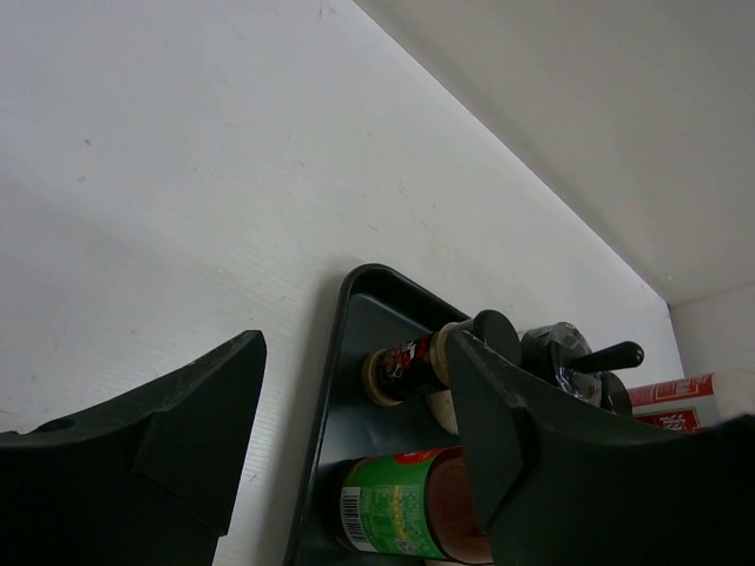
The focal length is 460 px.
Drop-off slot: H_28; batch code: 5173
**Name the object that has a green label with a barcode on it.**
A jar

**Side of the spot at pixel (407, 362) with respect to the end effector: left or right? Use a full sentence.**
Relative to the gripper, the spot at pixel (407, 362) is on the right.

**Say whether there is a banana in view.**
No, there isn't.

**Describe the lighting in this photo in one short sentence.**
The lighting is dim, with the lower part of the scene in shadow.

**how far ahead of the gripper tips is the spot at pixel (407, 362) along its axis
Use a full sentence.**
To be level with the spot at pixel (407, 362), the gripper must still advance 66 millimeters.

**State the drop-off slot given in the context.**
H_28

